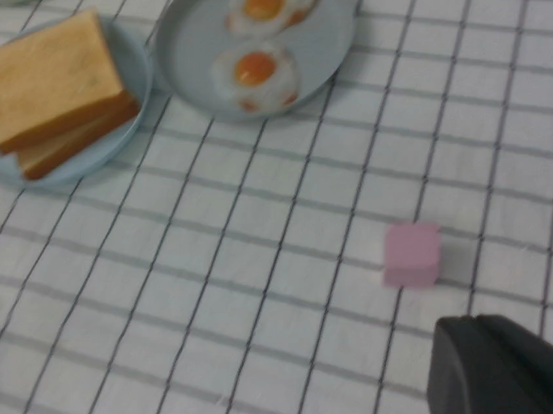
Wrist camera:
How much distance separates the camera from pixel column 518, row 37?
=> approximately 53.8 centimetres
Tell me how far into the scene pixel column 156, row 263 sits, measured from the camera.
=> approximately 46.9 centimetres
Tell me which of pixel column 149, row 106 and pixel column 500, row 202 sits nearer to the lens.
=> pixel column 500, row 202
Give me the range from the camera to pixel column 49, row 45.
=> approximately 51.8 centimetres
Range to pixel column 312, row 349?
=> approximately 42.4 centimetres
